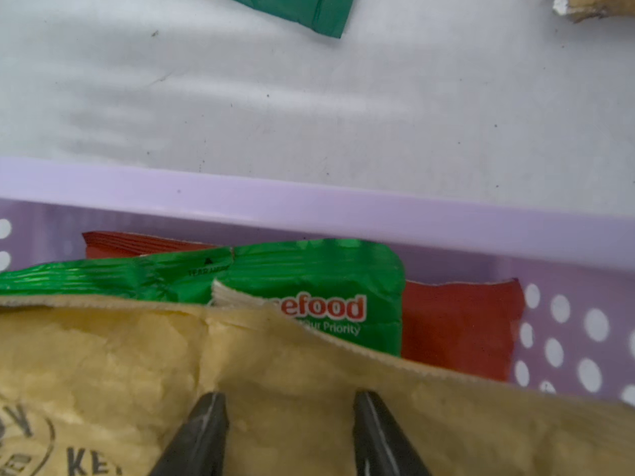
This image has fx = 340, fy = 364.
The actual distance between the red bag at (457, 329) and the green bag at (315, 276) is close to 6.7cm.
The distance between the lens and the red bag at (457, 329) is 14.4cm.
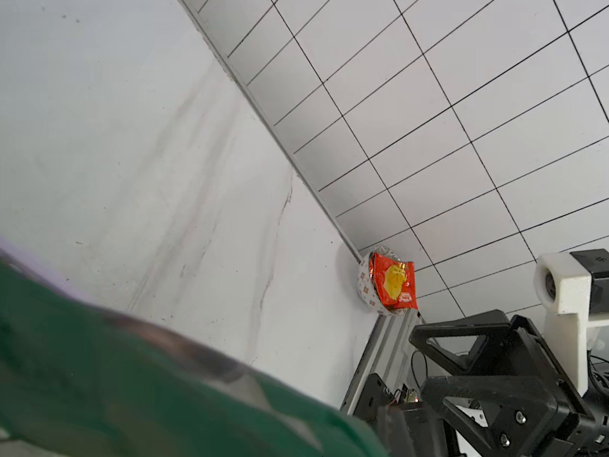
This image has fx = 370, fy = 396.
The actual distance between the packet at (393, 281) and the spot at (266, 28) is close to 44.3cm.
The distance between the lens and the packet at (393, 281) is 62.0cm.
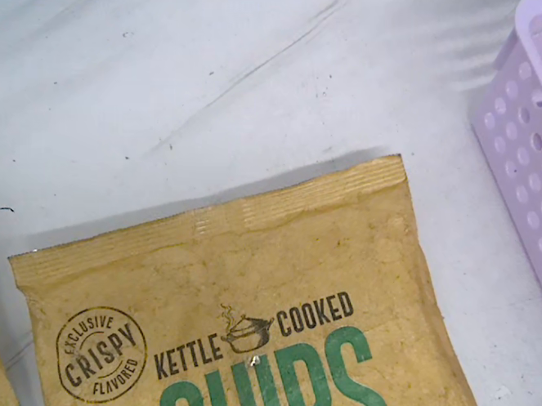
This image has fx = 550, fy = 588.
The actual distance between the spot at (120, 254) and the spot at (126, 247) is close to 0.4cm.
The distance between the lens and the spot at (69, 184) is 30.6cm.
